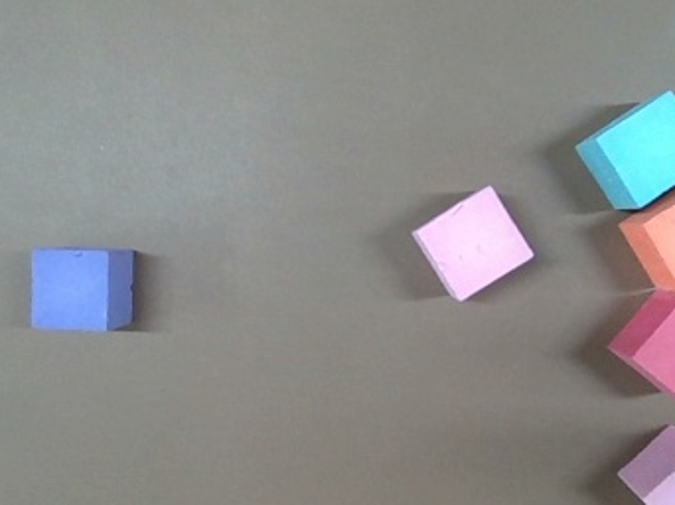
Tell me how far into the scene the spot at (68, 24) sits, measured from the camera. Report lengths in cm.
61.9 cm
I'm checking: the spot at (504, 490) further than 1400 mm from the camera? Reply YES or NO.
NO
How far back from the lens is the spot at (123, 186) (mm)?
620 mm
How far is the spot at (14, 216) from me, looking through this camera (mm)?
625 mm
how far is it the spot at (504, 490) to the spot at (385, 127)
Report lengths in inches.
12.1 in
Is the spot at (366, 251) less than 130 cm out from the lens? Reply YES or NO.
YES
